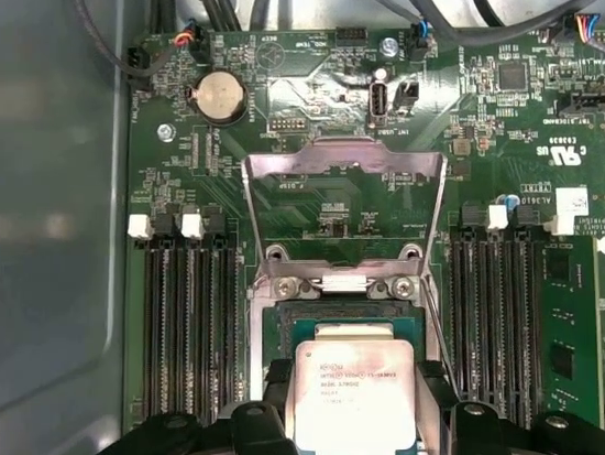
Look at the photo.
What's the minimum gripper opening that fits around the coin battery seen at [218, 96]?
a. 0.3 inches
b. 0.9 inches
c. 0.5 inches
b
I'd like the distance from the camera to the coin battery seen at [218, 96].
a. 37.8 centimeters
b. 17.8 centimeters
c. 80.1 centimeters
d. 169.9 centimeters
b
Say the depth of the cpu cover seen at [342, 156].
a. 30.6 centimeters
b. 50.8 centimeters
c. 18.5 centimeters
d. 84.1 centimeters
c
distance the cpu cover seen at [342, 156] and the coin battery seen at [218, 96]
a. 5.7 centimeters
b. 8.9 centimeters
a
